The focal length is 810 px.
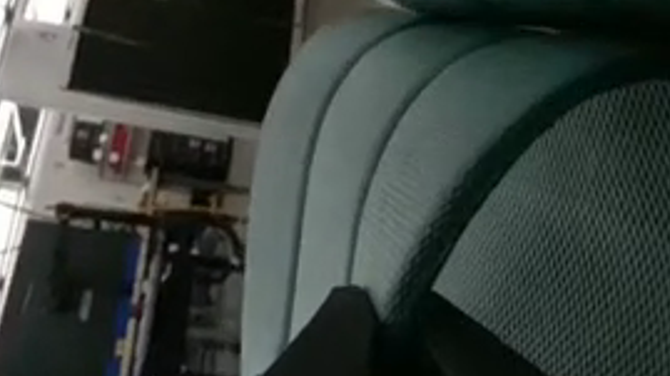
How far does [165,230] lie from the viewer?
127.19 inches

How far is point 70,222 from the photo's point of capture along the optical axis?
3.220m

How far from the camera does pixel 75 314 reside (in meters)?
3.110

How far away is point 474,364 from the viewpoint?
0.266 feet

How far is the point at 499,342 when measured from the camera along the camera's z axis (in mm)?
87

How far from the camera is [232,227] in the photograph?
11.047 ft

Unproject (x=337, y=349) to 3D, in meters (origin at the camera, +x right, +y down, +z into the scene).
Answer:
(0.000, 0.017, 0.084)

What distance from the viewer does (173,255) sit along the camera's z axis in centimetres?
321.9

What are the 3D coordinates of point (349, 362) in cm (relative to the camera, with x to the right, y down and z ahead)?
(0.1, 1.7, 8.0)

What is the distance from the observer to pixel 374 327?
0.302 ft

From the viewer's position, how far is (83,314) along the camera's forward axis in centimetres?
311.8
